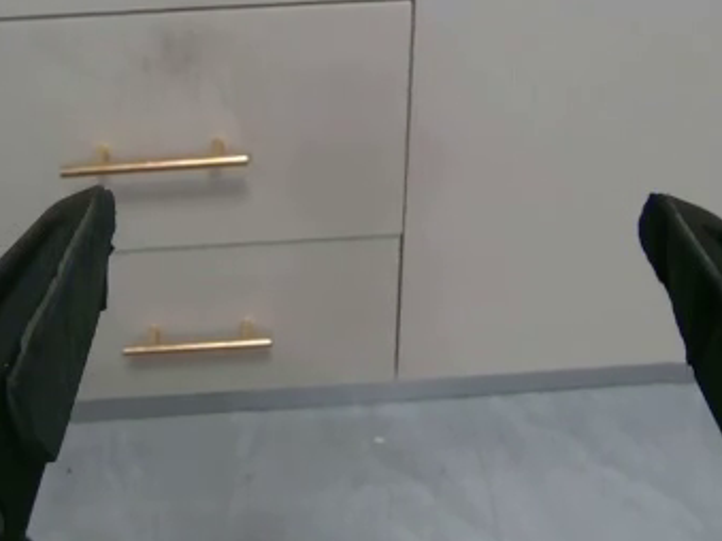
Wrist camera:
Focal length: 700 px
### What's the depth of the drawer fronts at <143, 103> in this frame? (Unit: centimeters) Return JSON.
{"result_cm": 55.7}

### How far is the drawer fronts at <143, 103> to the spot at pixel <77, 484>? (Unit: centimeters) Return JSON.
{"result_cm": 44.1}

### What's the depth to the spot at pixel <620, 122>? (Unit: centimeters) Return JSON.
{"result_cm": 63.3}

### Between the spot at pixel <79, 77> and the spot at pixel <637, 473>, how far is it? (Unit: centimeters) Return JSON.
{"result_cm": 68.0}

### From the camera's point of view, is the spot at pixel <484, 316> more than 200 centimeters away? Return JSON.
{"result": false}

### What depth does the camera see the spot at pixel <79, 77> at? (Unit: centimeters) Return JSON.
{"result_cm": 53.4}

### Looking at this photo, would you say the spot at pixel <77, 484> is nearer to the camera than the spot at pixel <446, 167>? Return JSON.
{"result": false}

